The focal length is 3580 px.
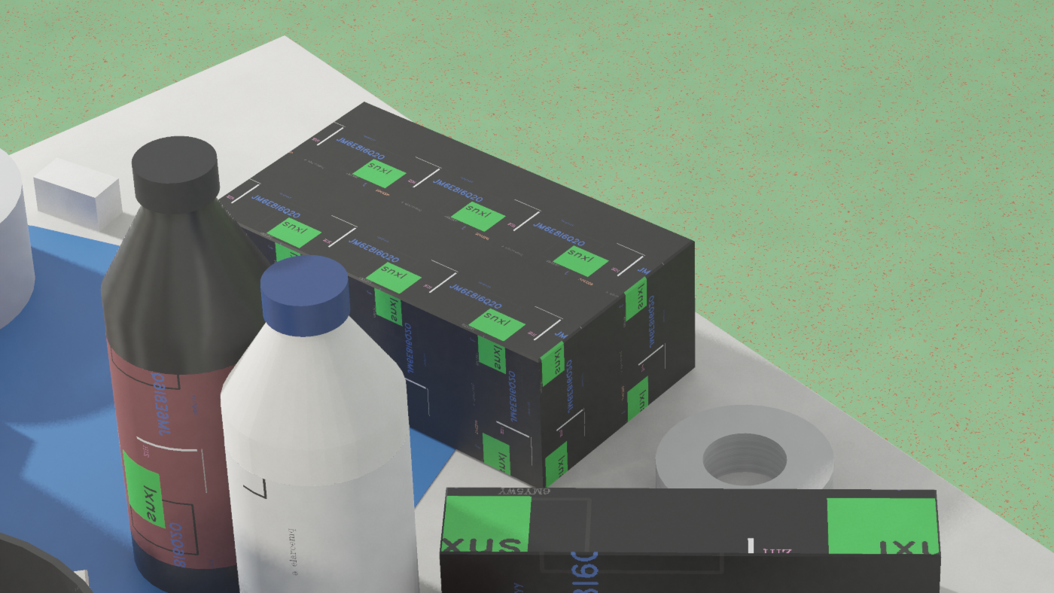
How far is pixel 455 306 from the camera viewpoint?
1368mm

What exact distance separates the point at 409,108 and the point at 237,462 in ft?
6.624

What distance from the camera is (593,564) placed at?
1.279 meters

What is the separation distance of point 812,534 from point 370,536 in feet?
0.522

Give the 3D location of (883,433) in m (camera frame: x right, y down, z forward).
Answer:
(0.283, 0.109, 2.845)

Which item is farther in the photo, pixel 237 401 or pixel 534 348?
pixel 534 348

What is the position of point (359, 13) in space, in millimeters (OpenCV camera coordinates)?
(-158, -268, 3388)

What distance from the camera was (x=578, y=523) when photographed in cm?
129.0

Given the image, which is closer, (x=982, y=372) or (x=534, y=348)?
(x=534, y=348)

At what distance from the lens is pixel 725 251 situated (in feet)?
10.017

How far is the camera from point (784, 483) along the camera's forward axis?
1.345 meters

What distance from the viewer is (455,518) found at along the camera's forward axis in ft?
4.245

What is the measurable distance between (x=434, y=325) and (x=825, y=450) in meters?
0.156

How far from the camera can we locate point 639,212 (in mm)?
3105

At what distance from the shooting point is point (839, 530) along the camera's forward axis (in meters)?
1.282

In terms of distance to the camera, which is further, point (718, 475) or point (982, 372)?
point (982, 372)
